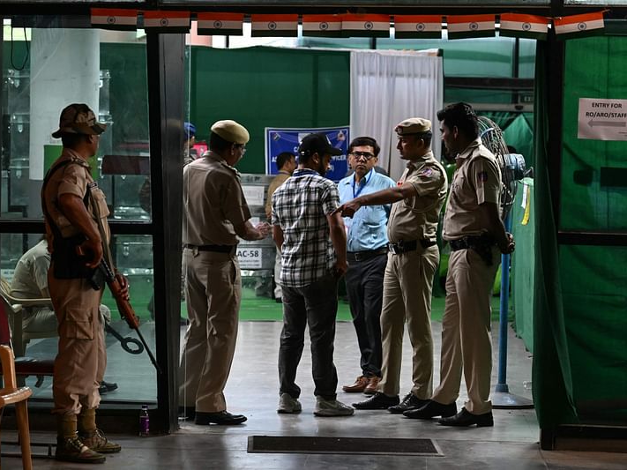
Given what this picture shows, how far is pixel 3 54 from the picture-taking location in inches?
366

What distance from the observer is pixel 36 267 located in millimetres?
9379

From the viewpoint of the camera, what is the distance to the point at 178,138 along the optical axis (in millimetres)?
9339

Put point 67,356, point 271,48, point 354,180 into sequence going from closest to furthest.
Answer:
point 67,356 → point 354,180 → point 271,48

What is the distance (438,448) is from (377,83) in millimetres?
12457

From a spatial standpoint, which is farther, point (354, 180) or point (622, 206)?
point (354, 180)

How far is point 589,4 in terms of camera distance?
27.6 ft

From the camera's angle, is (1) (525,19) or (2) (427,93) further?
(2) (427,93)

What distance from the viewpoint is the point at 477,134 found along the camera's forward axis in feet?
31.9

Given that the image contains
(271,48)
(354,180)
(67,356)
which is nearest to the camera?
(67,356)

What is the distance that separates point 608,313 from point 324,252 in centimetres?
189

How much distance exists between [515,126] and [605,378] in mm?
12780

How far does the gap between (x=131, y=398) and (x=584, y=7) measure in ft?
11.1

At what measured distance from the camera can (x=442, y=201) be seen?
34.0 feet

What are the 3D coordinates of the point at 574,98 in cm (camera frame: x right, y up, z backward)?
(137, 72, -863)

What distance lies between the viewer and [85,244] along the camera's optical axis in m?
7.96

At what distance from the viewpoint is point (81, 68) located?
9190mm

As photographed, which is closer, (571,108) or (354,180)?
(571,108)

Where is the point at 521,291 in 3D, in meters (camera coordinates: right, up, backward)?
(1.88, -0.51, -14.85)

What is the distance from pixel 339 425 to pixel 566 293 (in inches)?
67.4

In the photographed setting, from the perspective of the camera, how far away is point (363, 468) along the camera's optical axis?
26.8 ft

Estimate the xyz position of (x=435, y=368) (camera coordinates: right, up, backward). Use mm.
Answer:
(973, -1065, -13150)

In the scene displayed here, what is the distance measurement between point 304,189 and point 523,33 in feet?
6.77
